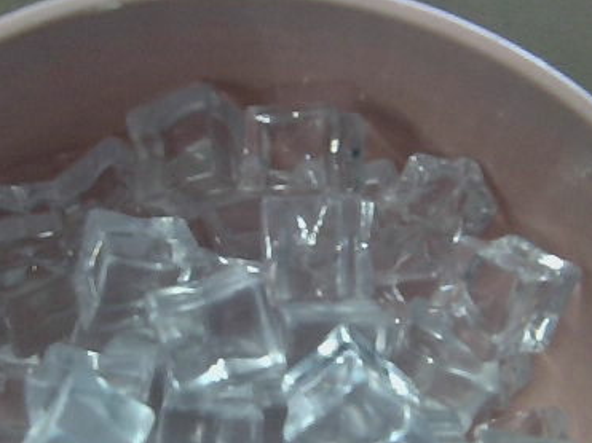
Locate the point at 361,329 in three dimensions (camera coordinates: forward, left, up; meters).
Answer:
(0.163, -0.014, -0.024)

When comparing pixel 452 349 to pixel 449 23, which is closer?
pixel 449 23

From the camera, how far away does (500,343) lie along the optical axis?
16.9 cm

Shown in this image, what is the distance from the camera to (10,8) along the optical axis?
0.22m

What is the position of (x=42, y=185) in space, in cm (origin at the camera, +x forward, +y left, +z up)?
(17.2, 6.0, 0.8)

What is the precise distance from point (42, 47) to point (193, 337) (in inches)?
2.66

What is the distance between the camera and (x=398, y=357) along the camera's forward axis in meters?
0.17

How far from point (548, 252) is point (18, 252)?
4.86 inches

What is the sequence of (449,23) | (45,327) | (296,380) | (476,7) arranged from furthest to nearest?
(476,7), (45,327), (296,380), (449,23)

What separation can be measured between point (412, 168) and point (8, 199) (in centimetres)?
9.5

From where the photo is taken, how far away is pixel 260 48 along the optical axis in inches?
5.67

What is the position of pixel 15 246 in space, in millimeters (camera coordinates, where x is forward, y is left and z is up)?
(171, 66, -6)

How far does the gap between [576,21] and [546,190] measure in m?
0.09

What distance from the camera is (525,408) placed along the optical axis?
0.19 m

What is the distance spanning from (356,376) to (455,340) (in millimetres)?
37

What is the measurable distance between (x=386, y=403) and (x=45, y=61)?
91mm

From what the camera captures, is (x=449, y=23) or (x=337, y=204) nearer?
(x=449, y=23)

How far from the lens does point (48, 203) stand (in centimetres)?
17.2

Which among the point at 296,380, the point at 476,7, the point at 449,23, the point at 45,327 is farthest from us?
the point at 476,7

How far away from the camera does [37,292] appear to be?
0.571 ft

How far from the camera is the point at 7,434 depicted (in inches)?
6.91

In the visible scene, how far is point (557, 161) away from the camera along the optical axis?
0.15 metres
